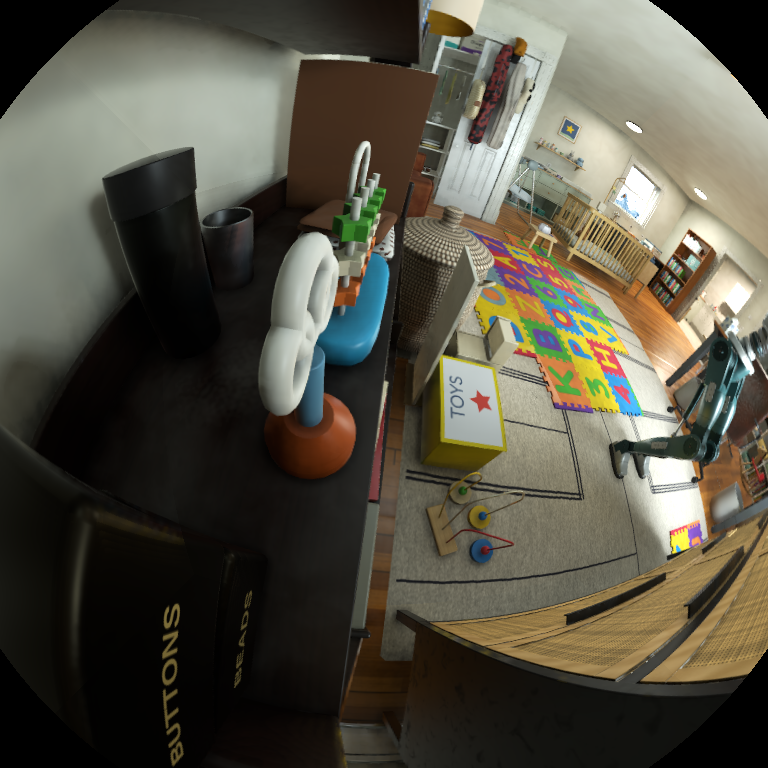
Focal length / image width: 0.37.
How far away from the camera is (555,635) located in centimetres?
24.7

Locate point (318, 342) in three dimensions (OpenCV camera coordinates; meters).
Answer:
(-0.064, -0.040, 0.266)

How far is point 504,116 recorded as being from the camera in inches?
63.77

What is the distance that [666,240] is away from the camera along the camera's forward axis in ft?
11.672

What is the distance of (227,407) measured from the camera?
0.241 metres

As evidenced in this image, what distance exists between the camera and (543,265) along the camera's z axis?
2.281 m

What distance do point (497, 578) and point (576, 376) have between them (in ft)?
3.906

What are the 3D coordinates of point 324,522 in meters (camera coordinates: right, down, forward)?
(-0.047, 0.111, 0.202)

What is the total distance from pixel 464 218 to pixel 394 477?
2.824m

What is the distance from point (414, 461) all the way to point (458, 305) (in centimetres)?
51.3

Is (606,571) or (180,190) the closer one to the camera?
(180,190)

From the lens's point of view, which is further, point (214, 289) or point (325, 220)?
point (325, 220)

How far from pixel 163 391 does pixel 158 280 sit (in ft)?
0.385

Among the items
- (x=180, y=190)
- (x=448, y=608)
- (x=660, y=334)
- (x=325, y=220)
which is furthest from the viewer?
(x=660, y=334)

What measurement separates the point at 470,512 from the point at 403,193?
902mm

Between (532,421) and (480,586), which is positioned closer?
(480,586)

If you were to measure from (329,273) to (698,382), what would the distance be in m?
3.184

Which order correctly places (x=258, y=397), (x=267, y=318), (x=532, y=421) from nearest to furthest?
(x=258, y=397) → (x=267, y=318) → (x=532, y=421)

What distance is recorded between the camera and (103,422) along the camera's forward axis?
0.626 feet

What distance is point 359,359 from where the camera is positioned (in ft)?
0.955

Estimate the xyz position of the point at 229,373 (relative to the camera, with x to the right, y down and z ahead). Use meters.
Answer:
(-0.161, -0.011, 0.263)

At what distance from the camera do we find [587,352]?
1539 millimetres

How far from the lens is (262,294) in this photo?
1.124 feet
